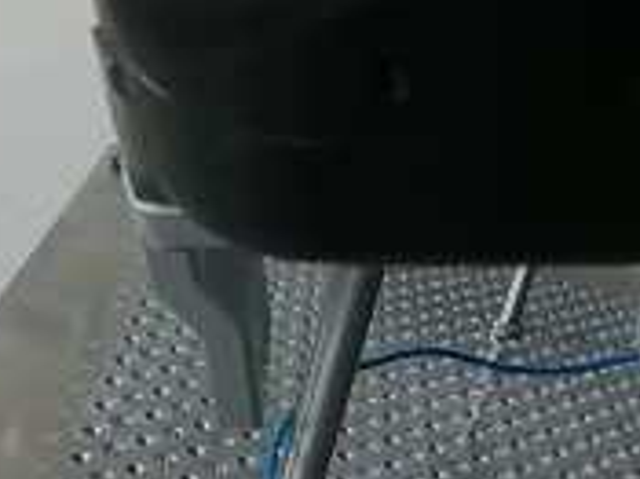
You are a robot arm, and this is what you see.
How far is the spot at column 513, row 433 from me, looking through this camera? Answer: around 50.2 centimeters
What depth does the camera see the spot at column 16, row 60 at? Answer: around 118.7 centimeters
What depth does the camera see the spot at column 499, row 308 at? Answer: around 63.9 centimeters
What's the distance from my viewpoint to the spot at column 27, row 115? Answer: around 121.2 centimeters
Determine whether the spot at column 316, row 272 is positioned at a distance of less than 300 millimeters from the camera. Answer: no
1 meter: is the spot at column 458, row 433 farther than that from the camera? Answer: no
